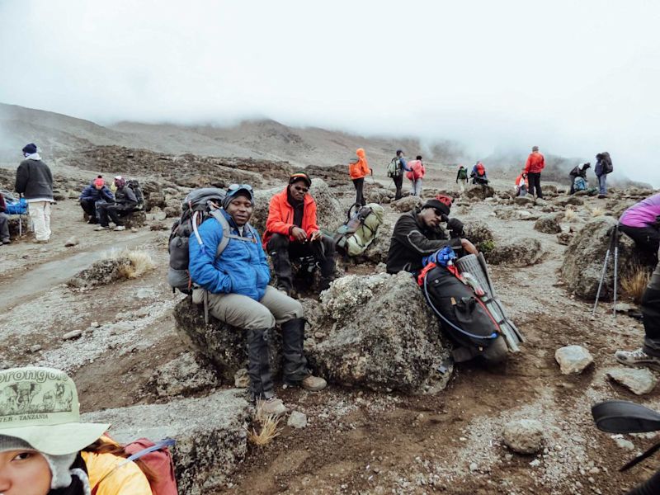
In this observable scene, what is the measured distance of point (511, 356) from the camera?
424 cm

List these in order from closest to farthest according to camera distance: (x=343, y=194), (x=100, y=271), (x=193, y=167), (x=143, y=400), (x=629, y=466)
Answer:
(x=629, y=466) → (x=143, y=400) → (x=100, y=271) → (x=343, y=194) → (x=193, y=167)

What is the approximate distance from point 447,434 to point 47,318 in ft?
22.1

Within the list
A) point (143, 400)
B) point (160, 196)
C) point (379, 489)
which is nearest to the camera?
point (379, 489)

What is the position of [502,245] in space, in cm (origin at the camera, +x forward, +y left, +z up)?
(785, -374, 4)

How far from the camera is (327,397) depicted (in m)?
3.79

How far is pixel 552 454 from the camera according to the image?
291 centimetres

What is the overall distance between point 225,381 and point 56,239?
10.9m

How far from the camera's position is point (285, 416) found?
3492mm

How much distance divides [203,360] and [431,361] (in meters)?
2.60

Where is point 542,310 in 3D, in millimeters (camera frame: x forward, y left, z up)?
(5449, -3210, -954)

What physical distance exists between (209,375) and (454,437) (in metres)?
2.62

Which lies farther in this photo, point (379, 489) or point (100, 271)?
point (100, 271)

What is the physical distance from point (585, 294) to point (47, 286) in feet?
34.3

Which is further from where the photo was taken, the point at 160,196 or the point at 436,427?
the point at 160,196

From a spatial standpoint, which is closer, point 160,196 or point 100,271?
point 100,271

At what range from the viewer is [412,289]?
13.8 feet

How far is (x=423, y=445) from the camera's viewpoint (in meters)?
3.08

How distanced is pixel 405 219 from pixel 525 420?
9.33ft

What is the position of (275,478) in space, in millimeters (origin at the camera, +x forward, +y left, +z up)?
(2873, 431, -1844)

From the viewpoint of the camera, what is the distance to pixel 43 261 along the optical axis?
32.0ft

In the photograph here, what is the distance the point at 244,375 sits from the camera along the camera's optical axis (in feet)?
13.1

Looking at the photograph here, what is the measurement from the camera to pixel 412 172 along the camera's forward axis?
17.2 meters
